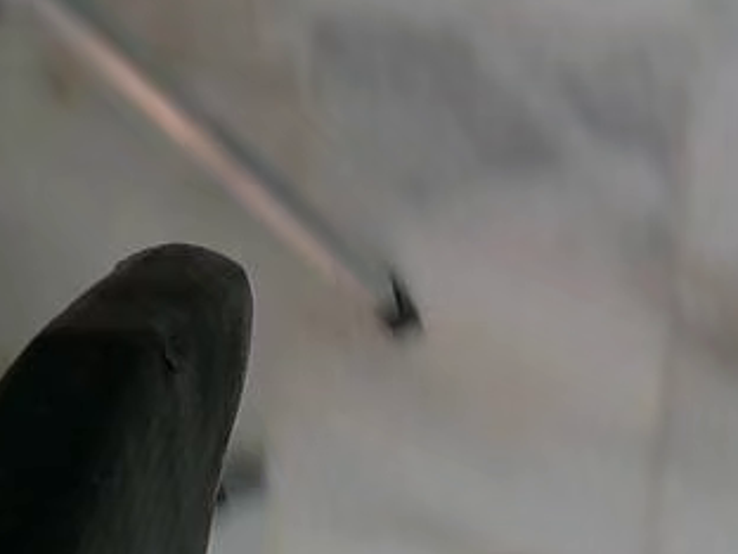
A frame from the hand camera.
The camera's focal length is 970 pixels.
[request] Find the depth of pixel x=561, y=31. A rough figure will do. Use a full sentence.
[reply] Looking through the camera, pixel x=561, y=31 is about 618 mm away.
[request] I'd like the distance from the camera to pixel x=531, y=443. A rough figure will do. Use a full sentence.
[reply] The depth at pixel x=531, y=443 is 637 mm.
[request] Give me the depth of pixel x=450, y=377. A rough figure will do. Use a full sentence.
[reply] Pixel x=450, y=377 appears at a camera distance of 649 mm.
